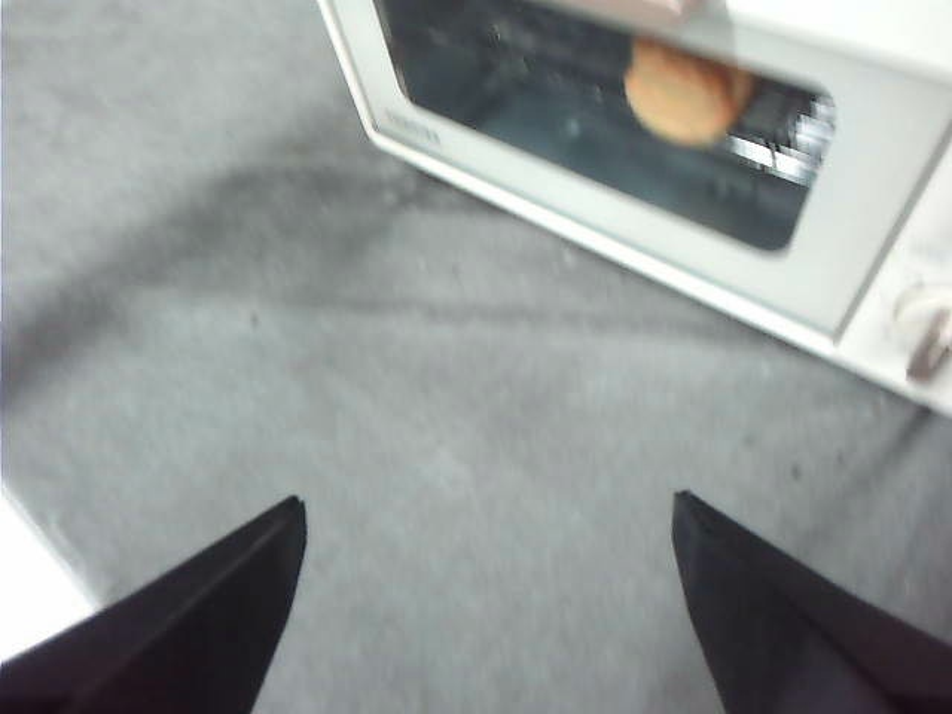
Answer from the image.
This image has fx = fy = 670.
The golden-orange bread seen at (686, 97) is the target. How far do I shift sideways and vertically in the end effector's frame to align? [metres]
To line the gripper up with the golden-orange bread seen at (686, 97) in its own frame, it should move 0.078 metres to the right and 0.071 metres up.
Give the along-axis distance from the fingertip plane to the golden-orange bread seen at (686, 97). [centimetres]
To be level with the golden-orange bread seen at (686, 97), the gripper must still advance 18.1 centimetres.
